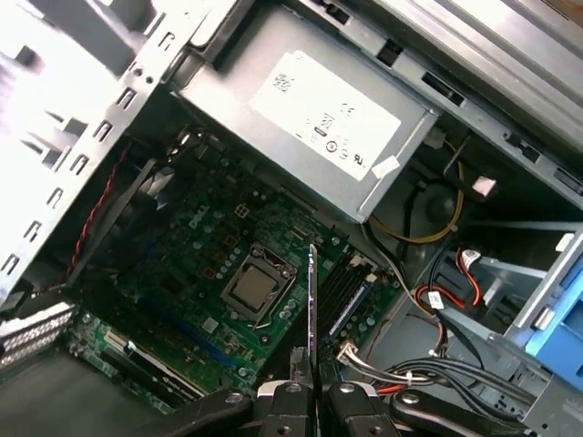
Check whether the distance from the camera to the grey power supply at (301, 127) is below 16 centimetres. Answer yes or no.
=> No.
Pixel (536, 93) further away than pixel (166, 183)? Answer yes or no.
=> Yes.
What's the distance to pixel (95, 133) from the camera position, in cm? A rough figure will do. Digits only.
=> 19
Distance of pixel (326, 64) from the lens, in cm? A rough figure will do. Digits only.
=> 21
what is distance of pixel (532, 273) to the camera
(Unit: cm) A rough figure will do. Digits only.
=> 23
Report the depth difference of pixel (257, 316) with respect to pixel (509, 134). (Unit: cm) A rough figure will do. Digits only.
=> 15
Please compute the straight-line distance between pixel (95, 133) and the grey power supply at (301, 127). (Unit: cm) A rough figure will do. Digits only.
=> 11
How far apart, point to point, are pixel (509, 134) and pixel (166, 183), in cm? A rough figure will do. Digits only.
=> 23
